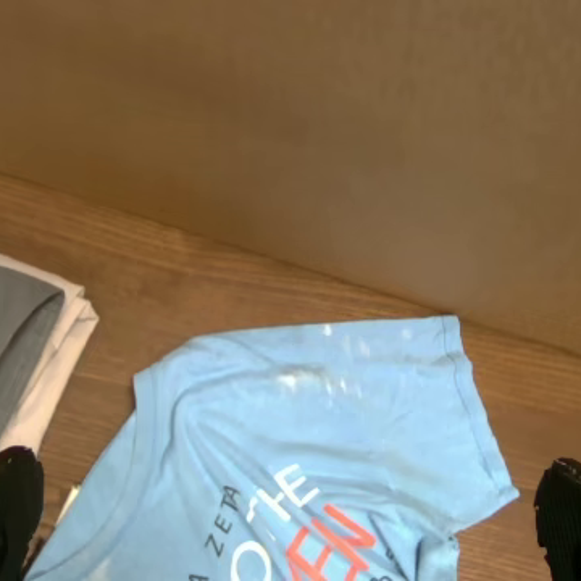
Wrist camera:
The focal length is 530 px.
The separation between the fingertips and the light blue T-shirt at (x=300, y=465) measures 37.0 cm.
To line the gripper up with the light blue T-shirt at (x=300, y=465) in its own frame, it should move 0.6 cm right and 25.8 cm down.
